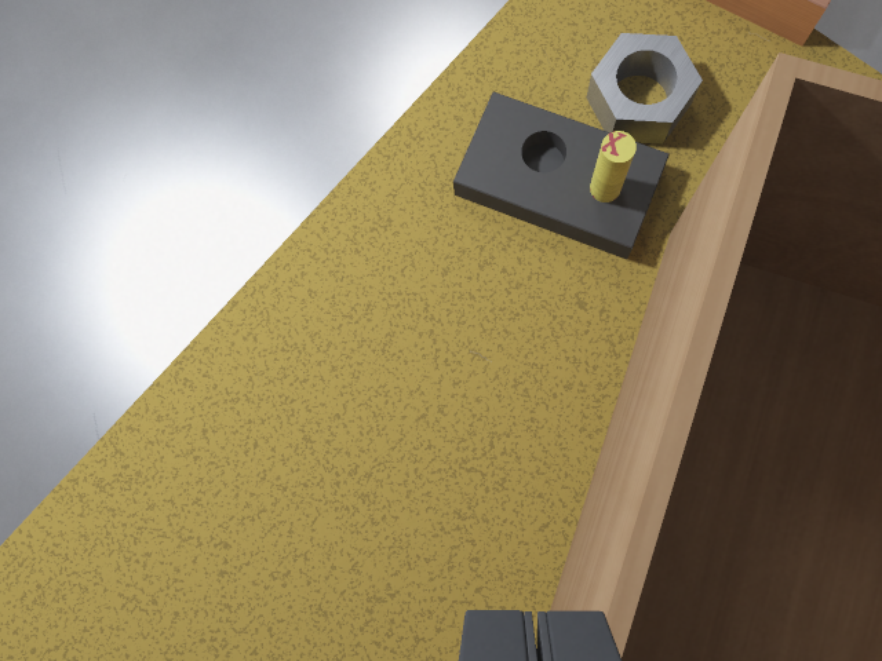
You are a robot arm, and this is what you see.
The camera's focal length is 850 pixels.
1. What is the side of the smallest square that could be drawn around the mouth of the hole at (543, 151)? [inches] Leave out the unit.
0.7
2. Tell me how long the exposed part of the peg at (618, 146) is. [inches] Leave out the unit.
1.5
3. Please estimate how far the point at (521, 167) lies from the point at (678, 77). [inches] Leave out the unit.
2.9
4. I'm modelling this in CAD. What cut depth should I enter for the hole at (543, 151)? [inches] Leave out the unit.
0.5
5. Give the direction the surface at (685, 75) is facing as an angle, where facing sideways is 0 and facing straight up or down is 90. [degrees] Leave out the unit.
90
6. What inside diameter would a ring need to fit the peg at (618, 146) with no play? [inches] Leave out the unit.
0.5
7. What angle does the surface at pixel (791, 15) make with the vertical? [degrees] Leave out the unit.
0
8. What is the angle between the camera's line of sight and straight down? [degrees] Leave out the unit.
13
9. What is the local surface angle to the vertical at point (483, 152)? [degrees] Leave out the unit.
90
